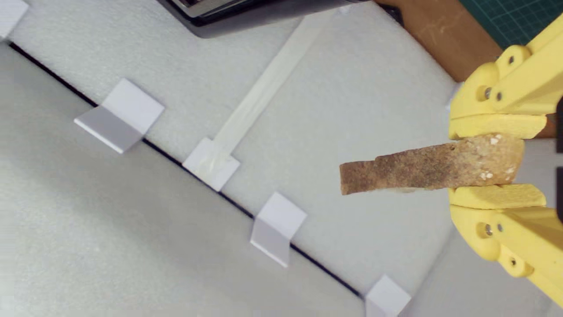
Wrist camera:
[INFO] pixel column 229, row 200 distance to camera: 53.7cm
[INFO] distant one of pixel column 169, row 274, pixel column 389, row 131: pixel column 389, row 131
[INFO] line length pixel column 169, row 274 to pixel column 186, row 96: 26.4cm
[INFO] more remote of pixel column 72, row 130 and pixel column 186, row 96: pixel column 186, row 96
